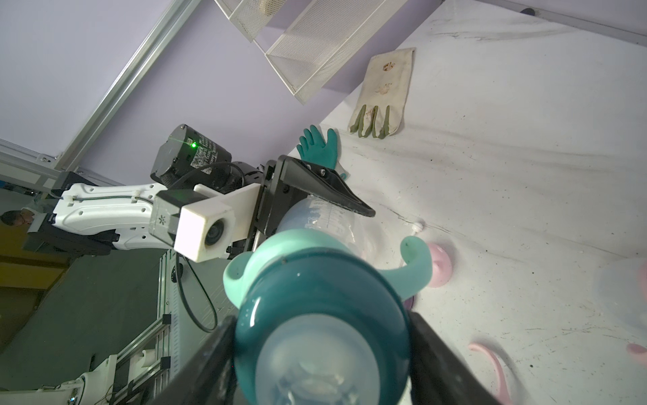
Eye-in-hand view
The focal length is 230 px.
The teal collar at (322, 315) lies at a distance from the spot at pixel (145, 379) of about 94.7 centimetres.
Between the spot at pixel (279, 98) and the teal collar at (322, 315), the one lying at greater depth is the spot at pixel (279, 98).
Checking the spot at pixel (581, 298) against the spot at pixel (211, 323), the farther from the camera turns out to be the spot at pixel (211, 323).
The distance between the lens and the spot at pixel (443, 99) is 50.0 centimetres.
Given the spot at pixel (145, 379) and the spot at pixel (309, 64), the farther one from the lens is the spot at pixel (145, 379).
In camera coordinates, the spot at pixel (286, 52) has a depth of 55.0 centimetres.
